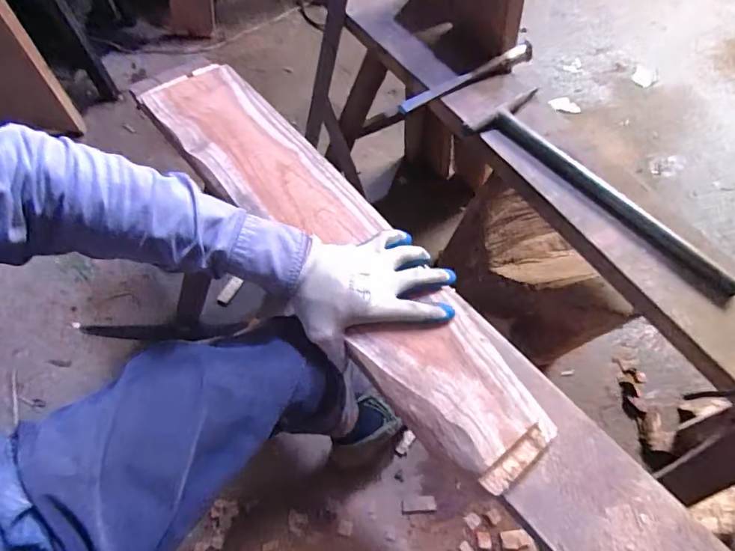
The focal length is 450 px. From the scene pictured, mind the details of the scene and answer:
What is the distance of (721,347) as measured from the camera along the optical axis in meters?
0.547

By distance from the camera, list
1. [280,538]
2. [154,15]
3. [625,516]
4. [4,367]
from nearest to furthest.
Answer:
[625,516] < [280,538] < [4,367] < [154,15]

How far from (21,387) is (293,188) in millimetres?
758

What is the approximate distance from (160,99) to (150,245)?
0.328 meters

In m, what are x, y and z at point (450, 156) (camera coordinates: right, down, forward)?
(0.224, -0.324, 1.231)

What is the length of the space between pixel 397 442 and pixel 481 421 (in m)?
0.497

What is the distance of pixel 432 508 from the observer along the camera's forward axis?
2.780 ft

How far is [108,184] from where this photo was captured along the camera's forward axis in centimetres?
37.2

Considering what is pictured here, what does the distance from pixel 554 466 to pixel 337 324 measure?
0.263 m

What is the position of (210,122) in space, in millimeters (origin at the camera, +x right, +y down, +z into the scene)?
(-210, -205, 608)

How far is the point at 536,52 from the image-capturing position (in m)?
1.621

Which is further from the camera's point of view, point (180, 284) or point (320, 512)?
point (180, 284)

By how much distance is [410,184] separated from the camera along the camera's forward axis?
4.262ft

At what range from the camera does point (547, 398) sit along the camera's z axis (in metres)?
0.494

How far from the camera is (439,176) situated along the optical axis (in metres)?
1.269

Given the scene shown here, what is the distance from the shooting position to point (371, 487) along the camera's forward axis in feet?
2.803

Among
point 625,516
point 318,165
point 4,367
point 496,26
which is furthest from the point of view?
point 4,367

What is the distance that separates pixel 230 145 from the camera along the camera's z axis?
0.592 m

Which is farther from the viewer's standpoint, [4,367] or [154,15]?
[154,15]

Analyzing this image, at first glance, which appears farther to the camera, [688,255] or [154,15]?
[154,15]

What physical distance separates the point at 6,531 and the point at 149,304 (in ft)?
2.283

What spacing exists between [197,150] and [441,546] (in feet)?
2.544

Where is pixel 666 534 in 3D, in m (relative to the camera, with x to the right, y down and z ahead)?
(0.288, 0.249, 0.437)
